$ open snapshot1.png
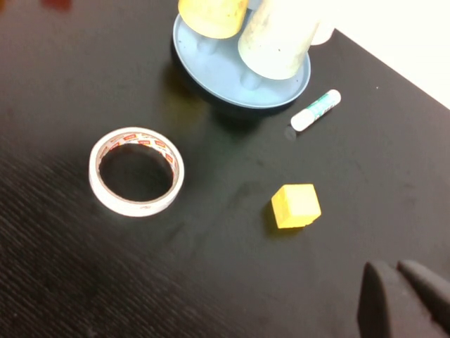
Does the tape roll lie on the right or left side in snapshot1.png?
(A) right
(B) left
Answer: (B)
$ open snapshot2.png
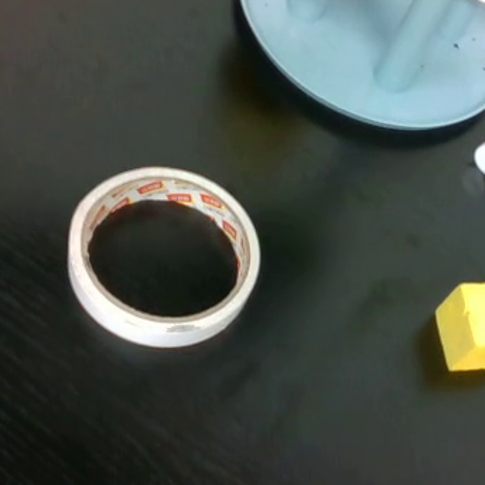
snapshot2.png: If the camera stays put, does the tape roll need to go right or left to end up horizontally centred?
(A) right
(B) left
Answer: (A)
